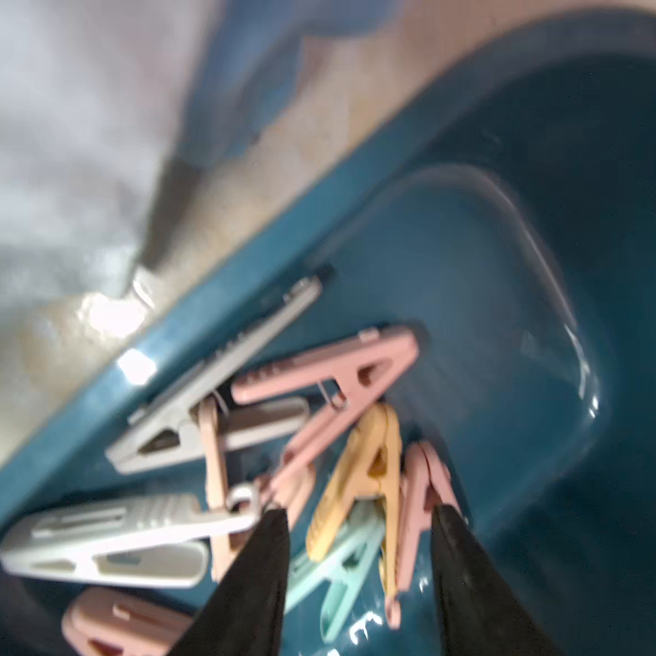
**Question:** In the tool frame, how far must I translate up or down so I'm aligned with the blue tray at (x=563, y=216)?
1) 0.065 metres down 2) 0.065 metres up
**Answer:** 2

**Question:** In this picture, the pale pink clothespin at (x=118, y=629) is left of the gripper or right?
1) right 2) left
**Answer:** 2

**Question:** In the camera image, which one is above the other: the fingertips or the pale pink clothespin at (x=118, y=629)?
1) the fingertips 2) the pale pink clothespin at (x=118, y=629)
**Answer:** 1

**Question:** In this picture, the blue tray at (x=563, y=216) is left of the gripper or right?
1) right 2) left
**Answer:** 1

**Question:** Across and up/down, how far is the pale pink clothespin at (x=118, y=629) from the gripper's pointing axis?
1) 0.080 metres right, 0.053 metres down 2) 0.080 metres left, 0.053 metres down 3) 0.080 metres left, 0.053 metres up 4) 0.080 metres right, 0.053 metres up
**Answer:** 2

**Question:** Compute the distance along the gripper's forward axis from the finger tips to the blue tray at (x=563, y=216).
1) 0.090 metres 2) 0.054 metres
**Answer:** 2

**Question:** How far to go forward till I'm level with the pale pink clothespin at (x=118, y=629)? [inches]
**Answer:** 0.3 inches

